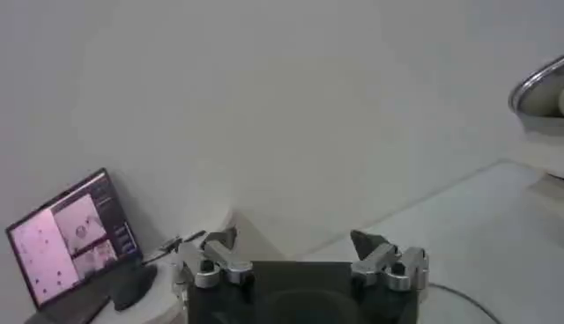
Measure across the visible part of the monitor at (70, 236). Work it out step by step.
Actual span ≈ 23.0 cm
Edges: (51, 200), (91, 277)
Apparent span = √((91 - 51)² + (277 - 200)²) = 87 px
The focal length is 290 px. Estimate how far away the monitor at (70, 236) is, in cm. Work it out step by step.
Depth = focal length · actual span / apparent span = 290 · 23.0 / 87 = 76.7 cm
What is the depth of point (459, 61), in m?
0.592
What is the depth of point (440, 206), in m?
0.624
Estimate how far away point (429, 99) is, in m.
0.619
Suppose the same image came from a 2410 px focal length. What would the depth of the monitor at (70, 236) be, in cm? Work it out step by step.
Depth = focal length · actual span / apparent span = 2410 · 23.0 / 87 = 637.1 cm
